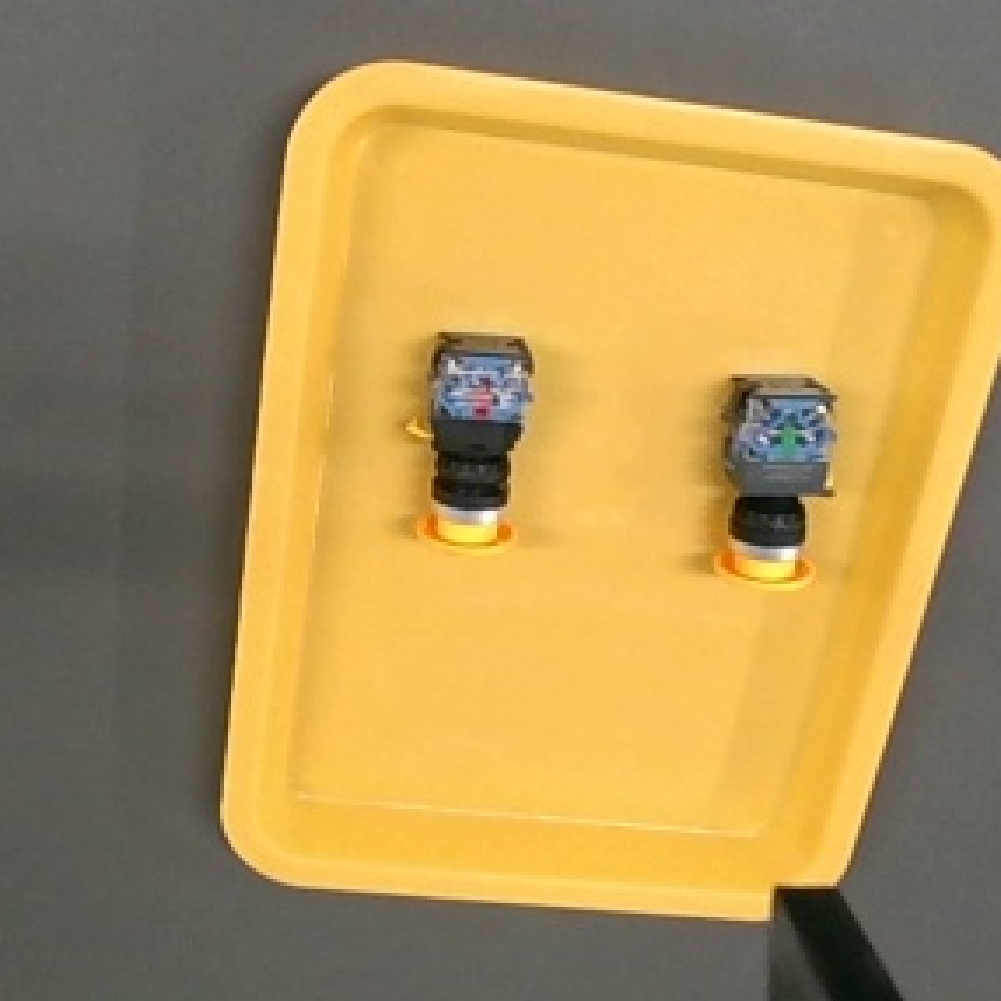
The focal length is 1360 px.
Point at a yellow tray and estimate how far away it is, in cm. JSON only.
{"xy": [586, 719], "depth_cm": 57.2}
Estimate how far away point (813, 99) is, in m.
0.486
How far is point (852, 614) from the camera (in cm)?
55.3
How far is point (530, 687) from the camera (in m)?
0.564
